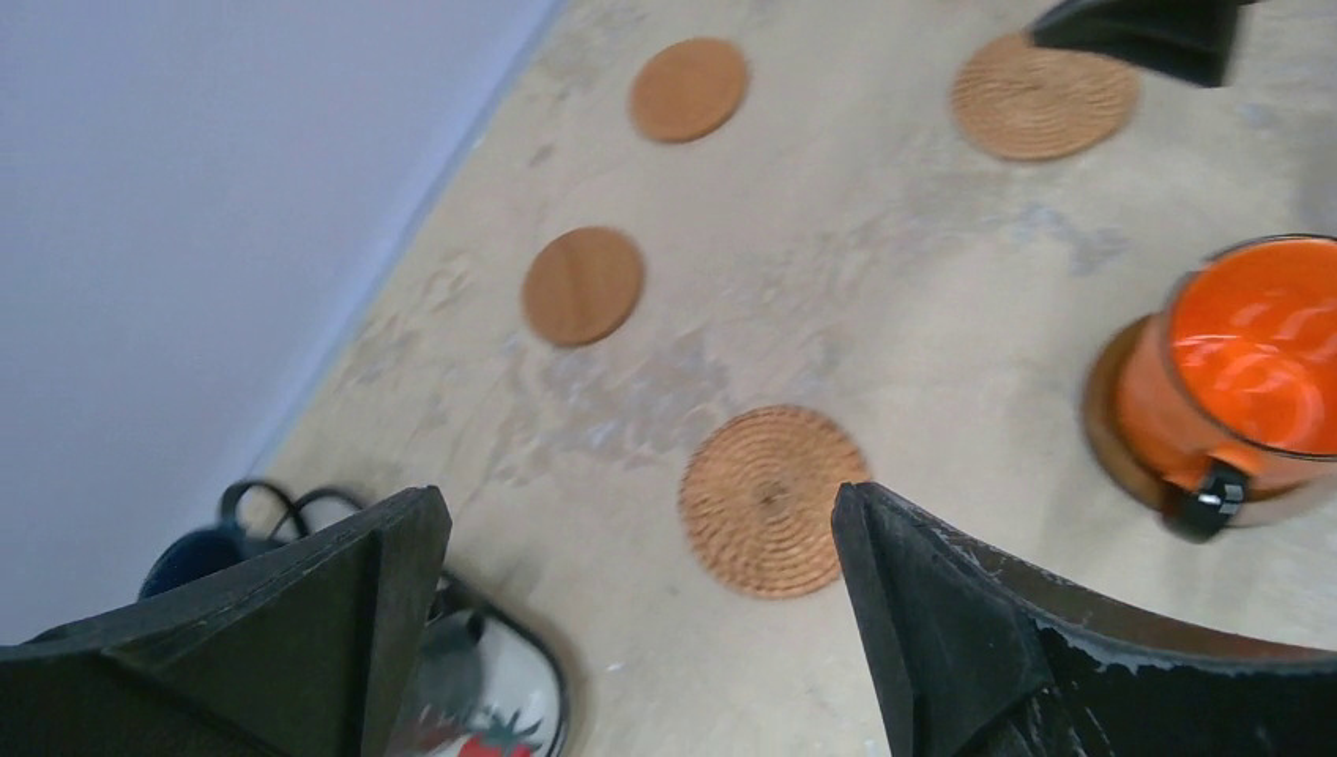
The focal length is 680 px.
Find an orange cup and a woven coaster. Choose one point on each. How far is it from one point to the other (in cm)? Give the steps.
Orange cup: pixel (1227, 379), depth ≈ 27.6 cm
Woven coaster: pixel (773, 464), depth ≈ 38.6 cm
Gap in the image plane ≈ 17.9 cm
Depth gap = 38.6 − 27.6 = 11.0 cm
Total distance = √(gap in the image plane² + depth gap²) = √(17.9² + 11.0²) = 21.0 cm
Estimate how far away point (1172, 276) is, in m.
0.353
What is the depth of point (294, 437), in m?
0.517
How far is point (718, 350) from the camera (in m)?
0.424
